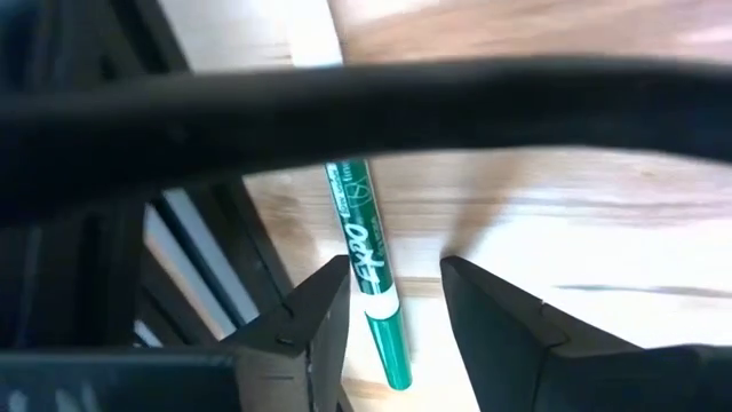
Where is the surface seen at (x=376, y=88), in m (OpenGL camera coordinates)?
(0.002, 0.023, -0.071)

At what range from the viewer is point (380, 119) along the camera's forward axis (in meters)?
0.074

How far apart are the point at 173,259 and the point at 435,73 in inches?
3.40

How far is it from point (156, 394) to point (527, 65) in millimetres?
71

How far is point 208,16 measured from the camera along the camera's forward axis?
0.073 metres

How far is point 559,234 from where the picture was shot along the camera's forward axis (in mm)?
86

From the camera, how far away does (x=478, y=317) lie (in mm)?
83

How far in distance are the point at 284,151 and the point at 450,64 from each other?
36 millimetres

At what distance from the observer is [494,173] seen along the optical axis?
80mm

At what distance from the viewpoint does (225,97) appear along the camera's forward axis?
0.233ft

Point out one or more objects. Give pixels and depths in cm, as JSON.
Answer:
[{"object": "green marker", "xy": [368, 275], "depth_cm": 9.9}]

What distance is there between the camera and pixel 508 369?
0.233ft

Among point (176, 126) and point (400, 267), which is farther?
point (400, 267)

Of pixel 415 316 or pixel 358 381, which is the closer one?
pixel 415 316

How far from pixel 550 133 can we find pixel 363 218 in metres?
0.044

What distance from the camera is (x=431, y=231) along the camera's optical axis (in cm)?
9.5

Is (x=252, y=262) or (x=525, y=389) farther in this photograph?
(x=252, y=262)

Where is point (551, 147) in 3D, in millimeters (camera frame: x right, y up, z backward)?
(36, 12, -72)
